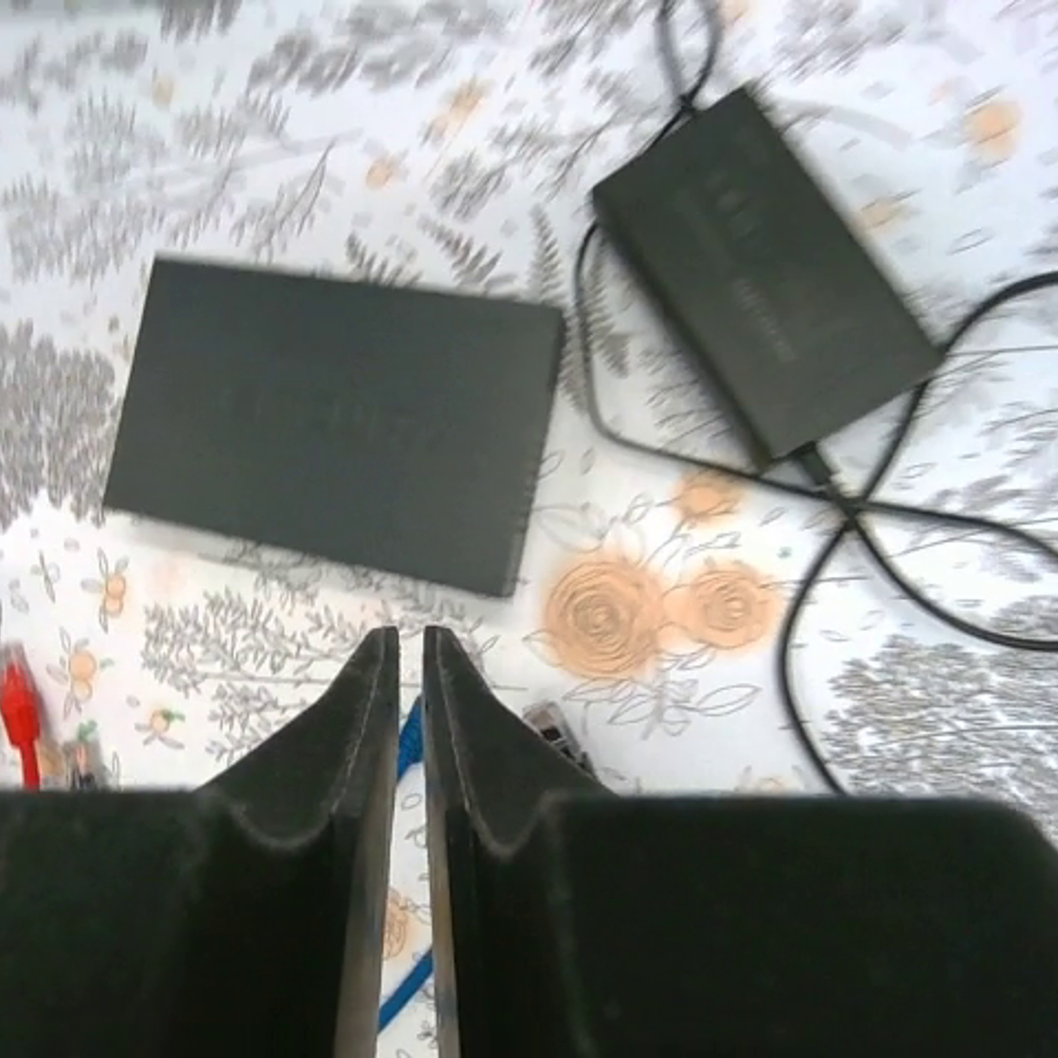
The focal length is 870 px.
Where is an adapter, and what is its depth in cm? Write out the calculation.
Location: (772, 296)
Endpoints: (668, 138), (856, 420)
Apparent size = sqrt((856 - 668)^2 + (420 - 138)^2) = 339 px
Actual size: about 10.4 cm
Distance from the camera = focal length * actual size / apparent size = 870 * 10.4 / 339 = 26.7 cm
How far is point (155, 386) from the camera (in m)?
0.326
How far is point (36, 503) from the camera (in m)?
0.369
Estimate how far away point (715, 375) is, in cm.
26.1
